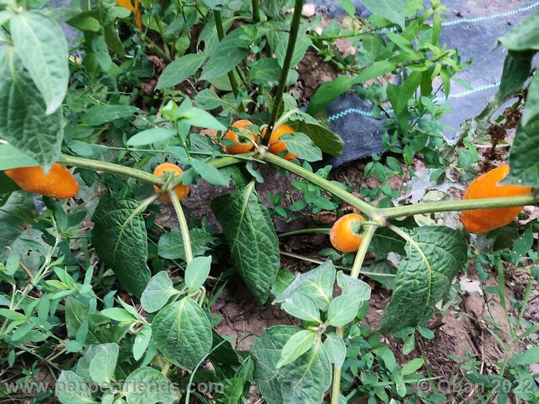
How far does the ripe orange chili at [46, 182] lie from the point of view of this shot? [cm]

Maybe 32.1 centimetres.

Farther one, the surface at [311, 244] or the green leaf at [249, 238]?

The surface at [311, 244], by depth.

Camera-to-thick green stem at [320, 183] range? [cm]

Its depth is about 37.1 centimetres.

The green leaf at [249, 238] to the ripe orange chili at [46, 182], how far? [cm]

Straight line: 12.6 centimetres.

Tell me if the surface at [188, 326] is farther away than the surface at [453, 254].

No.

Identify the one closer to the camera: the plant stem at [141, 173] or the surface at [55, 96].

The surface at [55, 96] is nearer the lens.

